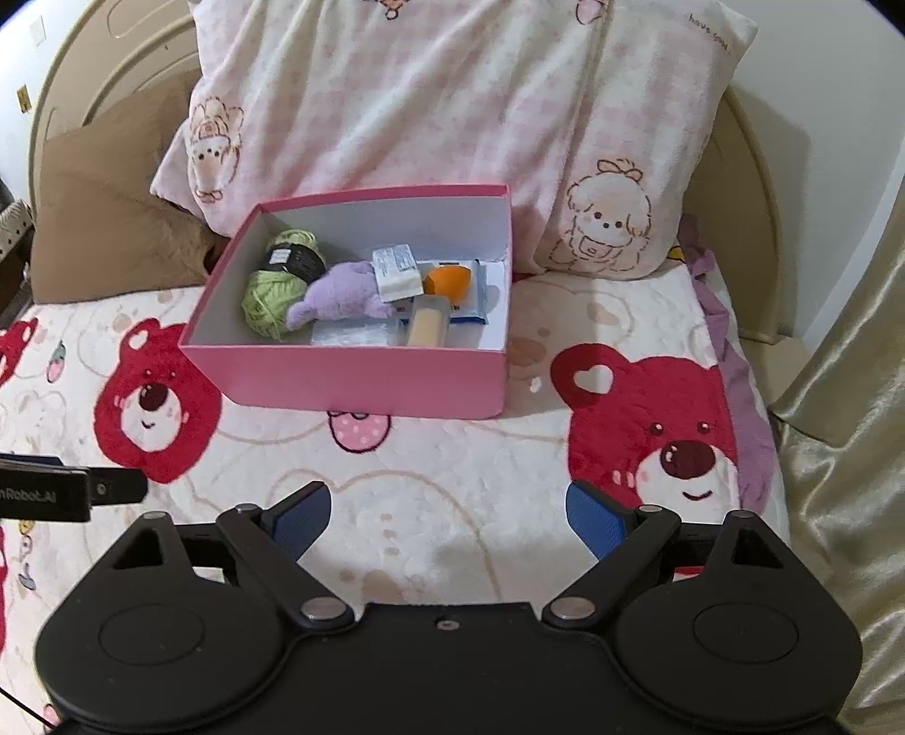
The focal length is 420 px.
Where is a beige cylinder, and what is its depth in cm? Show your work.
Position in the image: (427, 328)
Edge pixels: (410, 319), (447, 325)
Apparent span = √((447 − 410)² + (325 − 319)²) = 37 px
True span ≈ 3.4 cm
Distance = focal length × true span / apparent span = 420 × 3.4 / 37 = 38.6 cm
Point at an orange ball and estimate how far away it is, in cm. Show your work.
Position in the image: (446, 279)
Edge pixels: (428, 270), (468, 292)
Apparent span = √((468 − 428)² + (292 − 270)²) = 46 px
True span ≈ 4.4 cm
Distance = focal length × true span / apparent span = 420 × 4.4 / 46 = 40.2 cm
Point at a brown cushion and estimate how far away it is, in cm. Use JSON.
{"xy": [107, 225], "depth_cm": 45.4}
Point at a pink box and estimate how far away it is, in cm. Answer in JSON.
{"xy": [362, 385], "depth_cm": 33.2}
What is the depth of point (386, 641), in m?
0.052
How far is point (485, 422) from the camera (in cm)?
36.1
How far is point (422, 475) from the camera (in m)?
0.341
